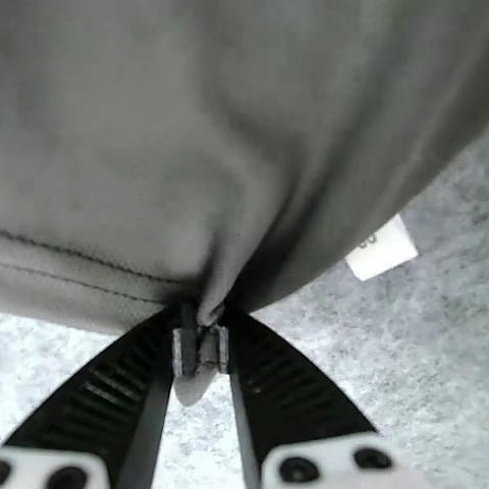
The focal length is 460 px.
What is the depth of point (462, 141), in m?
0.102
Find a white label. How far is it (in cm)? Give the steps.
Pixel: (383, 248)
Edge pixels: (348, 264), (408, 234)
Span in the image = √((408 - 348)² + (264 - 234)²) = 67 px
Actual span ≈ 1.6 cm
Depth = focal length × actual span / span in the image = 460 × 1.6 / 67 = 11.0 cm
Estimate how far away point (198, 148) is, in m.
0.099
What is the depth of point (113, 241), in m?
0.109
